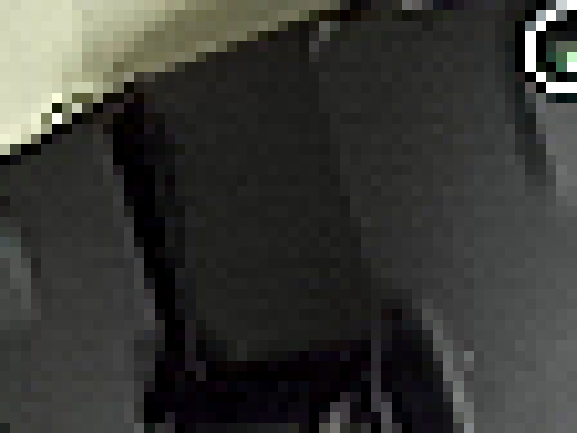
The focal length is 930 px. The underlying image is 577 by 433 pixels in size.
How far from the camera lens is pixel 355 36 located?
63.1 cm

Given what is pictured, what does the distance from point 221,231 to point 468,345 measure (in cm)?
22.6

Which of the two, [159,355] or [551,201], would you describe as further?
[159,355]

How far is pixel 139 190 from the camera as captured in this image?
0.759m

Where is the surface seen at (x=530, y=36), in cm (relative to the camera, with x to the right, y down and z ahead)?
(14.7, -11.0, 56.1)

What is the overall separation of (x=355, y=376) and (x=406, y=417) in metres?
0.045

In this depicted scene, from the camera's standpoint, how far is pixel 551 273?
596mm

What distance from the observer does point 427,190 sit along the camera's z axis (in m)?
0.624

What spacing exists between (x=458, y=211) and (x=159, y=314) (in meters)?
0.268

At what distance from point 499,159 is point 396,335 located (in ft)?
0.470

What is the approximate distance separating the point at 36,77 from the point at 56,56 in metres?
0.043

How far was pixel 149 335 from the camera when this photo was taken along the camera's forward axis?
0.757 m

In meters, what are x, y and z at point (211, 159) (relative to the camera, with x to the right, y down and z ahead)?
(-0.062, -0.046, 0.751)

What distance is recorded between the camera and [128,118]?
77.1 cm

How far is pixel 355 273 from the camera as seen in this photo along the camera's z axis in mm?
689

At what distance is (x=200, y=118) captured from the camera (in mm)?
756

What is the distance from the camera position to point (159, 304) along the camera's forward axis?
0.754 meters

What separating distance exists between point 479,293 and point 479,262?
0.021m

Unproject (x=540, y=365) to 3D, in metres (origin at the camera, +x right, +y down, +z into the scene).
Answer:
(0.163, 0.096, 0.609)
